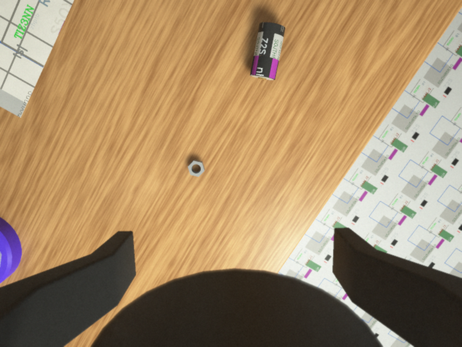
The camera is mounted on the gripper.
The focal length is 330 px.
Q: Sighting down the gripper, is the nut at 192,171 within 0.91 in of that line? Write 1 for yes and 0 for no.
A: 0
Q: Along the approach axis only, how far from the fingertips to the spot at 156,35 (inches)? Number only.
A: 9
Q: Should the TCP slide left or right to align with the battery at 267,51?
A: right
Q: Sideways adjustment for the spot at 206,8 (inches)?
A: 1 left
Q: Report fingertip-to-spot at 235,29 range. Report lengths in inches. Number only.
A: 10
Q: how far ahead of the gripper tips is the battery at 267,51 along its axis
Report lengths in inches. Number only.
A: 8
Q: up/down in my cam frame to face the battery at 267,51
A: up
Q: Measured only along the gripper's pointing direction, how far away from the fingertips is the spot at 206,8 (inches)? Number only.
A: 9
